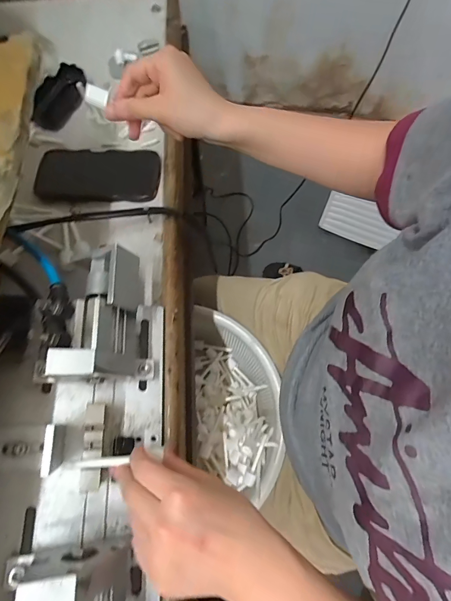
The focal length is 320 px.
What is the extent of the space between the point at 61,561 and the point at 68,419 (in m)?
0.108

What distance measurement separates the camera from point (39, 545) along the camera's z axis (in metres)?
0.273

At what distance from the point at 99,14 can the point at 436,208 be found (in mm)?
726

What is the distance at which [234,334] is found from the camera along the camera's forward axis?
56.1cm

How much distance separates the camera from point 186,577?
8.22 inches

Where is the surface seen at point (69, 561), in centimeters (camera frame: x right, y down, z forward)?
(-11.8, 19.7, 24.6)

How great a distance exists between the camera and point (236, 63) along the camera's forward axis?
126.4 centimetres

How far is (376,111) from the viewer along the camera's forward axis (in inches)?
49.78

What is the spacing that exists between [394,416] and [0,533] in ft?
1.062

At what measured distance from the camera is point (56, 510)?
11.20 inches

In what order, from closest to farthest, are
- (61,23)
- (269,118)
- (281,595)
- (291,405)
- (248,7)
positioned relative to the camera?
(281,595) < (269,118) < (291,405) < (61,23) < (248,7)

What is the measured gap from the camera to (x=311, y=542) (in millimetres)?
428

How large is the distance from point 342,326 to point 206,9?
4.332 ft

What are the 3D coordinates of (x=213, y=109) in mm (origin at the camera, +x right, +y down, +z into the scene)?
(-12, -187, 319)

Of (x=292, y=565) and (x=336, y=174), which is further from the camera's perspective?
(x=336, y=174)

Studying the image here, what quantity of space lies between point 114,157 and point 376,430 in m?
0.472

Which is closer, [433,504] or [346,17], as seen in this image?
[433,504]

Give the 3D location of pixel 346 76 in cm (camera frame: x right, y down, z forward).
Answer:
(43.3, -80.1, 116.4)

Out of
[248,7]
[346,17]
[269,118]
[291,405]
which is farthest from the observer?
[248,7]

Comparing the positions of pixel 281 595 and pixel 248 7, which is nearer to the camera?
pixel 281 595

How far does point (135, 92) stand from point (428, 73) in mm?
1122

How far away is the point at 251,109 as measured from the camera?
0.326m

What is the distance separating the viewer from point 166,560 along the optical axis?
0.678 feet
